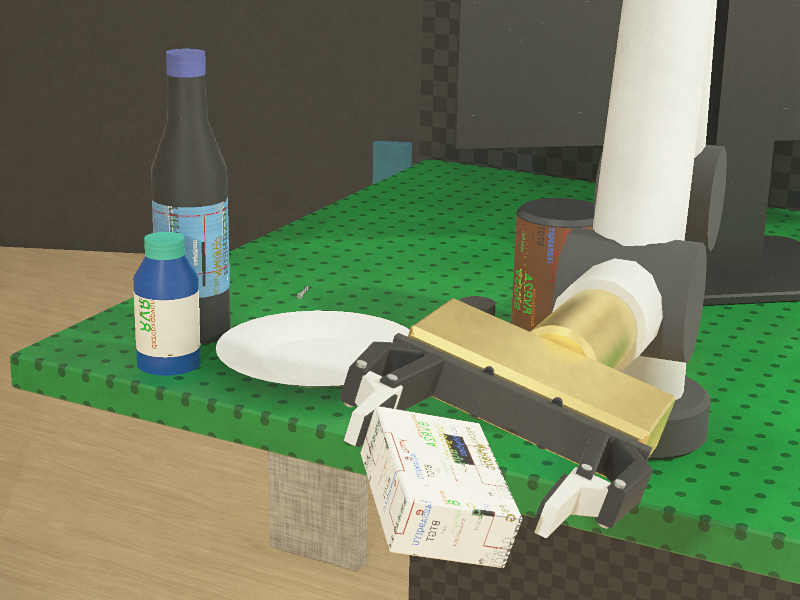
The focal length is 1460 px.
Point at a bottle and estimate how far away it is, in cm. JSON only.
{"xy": [194, 188], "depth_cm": 113.1}
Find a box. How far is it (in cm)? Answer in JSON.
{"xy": [439, 488], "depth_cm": 54.3}
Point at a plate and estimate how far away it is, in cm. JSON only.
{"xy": [303, 346], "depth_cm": 116.4}
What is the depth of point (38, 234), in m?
4.41
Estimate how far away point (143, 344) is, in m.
1.11
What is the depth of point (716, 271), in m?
1.33
